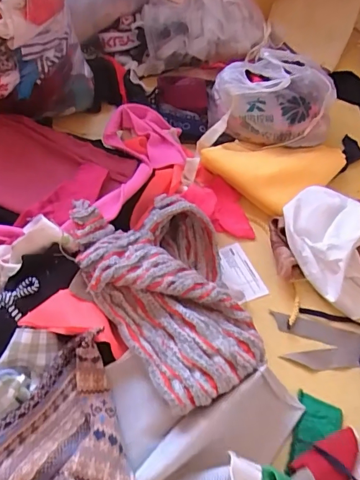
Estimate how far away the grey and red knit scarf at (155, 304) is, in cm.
57.7
